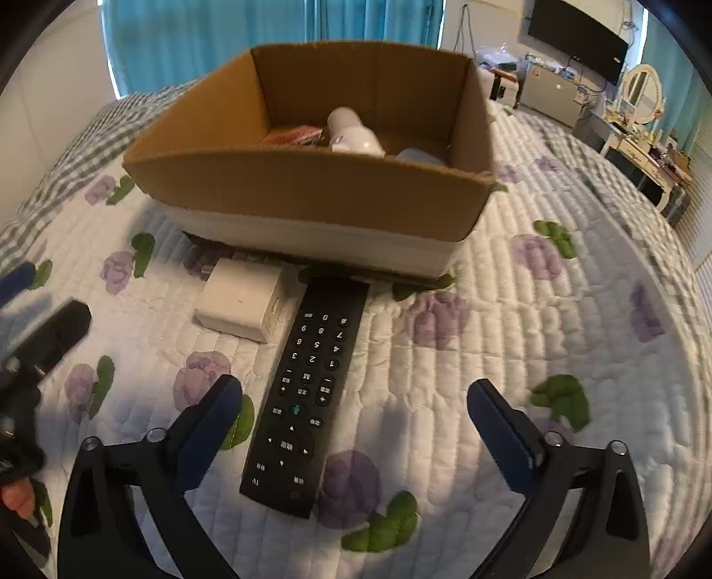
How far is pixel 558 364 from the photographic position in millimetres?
127

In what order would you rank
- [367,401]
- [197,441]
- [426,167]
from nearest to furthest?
[197,441]
[426,167]
[367,401]

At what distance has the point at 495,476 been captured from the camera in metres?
0.115

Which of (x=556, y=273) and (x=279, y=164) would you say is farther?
(x=556, y=273)

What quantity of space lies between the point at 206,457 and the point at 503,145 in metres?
0.375

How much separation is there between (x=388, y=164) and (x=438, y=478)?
0.508ft

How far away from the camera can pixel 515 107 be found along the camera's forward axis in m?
1.081

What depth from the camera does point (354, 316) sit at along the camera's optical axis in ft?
0.552

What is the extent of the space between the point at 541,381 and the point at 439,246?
3.97 inches

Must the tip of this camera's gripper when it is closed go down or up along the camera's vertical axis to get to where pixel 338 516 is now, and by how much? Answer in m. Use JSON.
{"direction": "down", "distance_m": 0.081}

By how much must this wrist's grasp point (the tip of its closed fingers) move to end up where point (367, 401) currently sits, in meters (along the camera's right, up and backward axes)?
(0.006, -0.023, -0.022)

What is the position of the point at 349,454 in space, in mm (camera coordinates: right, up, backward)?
(-3, -86, -134)

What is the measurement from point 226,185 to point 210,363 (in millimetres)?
111

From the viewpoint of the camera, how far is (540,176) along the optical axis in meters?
0.221

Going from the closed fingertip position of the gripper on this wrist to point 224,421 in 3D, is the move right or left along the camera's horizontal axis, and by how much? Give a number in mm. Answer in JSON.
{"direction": "left", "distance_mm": 48}

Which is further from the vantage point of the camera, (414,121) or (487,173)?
(414,121)

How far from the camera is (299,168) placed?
10.4 cm

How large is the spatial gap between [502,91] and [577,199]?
147.5 centimetres

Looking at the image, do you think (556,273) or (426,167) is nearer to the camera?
(426,167)

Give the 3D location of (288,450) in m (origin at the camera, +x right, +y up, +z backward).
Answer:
(-0.035, -0.080, -0.126)

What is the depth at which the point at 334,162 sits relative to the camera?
9.8cm

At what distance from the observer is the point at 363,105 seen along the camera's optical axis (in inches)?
9.05

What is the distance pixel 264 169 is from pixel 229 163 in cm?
1.9

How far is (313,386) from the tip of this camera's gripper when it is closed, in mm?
31

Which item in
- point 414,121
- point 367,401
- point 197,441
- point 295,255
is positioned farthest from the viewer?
point 414,121

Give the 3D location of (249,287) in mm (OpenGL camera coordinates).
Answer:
(-67, 7, -166)

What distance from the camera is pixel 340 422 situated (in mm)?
144
